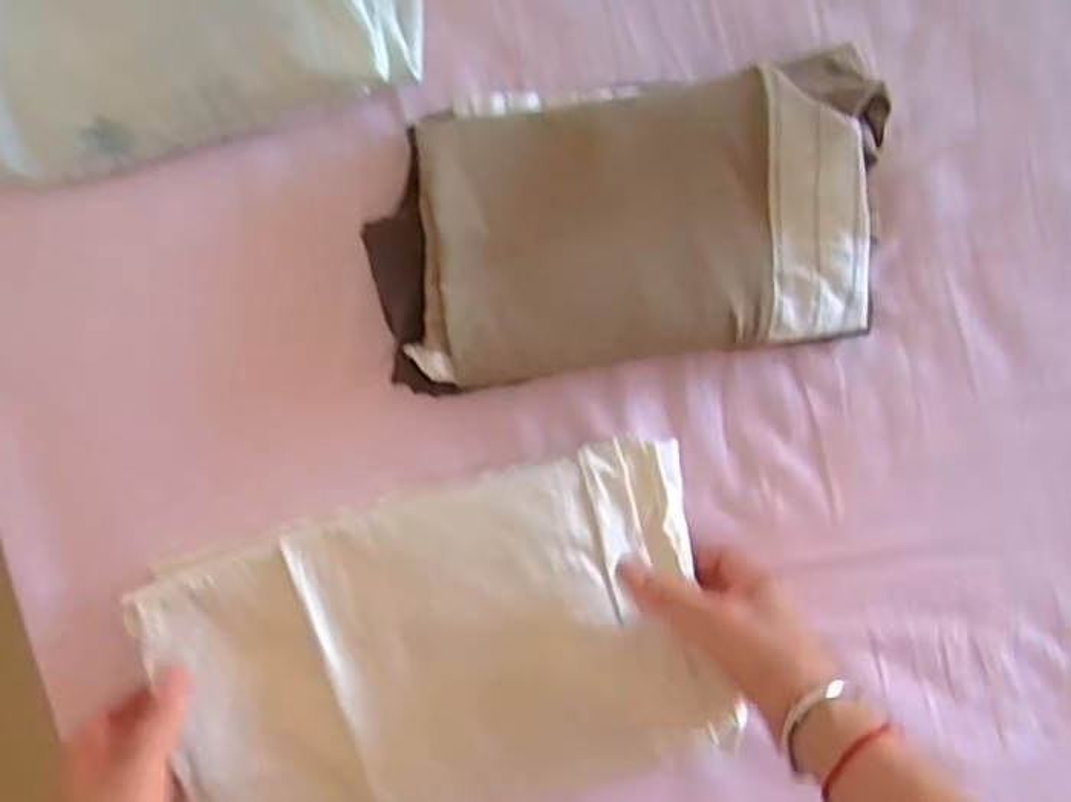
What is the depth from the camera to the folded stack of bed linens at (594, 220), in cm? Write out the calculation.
Edge pixels: (361, 236), (877, 159)
Real size across the line of sight ≈ 28.4 cm
Size in the image = √((877 − 361)² + (236 − 159)²) = 522 px
Focal length ≈ 890 px
Distance from the camera = focal length × real size / size in the image = 890 × 28.4 / 522 = 48.4 cm
